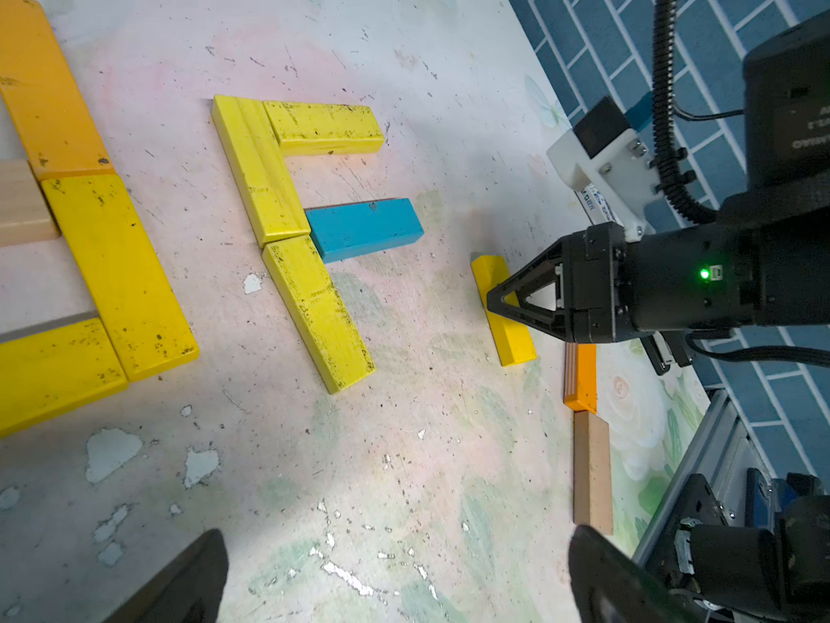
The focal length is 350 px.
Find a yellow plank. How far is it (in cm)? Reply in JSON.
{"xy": [95, 215], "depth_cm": 15.8}
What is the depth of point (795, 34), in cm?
13.9
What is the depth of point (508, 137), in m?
0.408
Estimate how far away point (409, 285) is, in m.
0.263
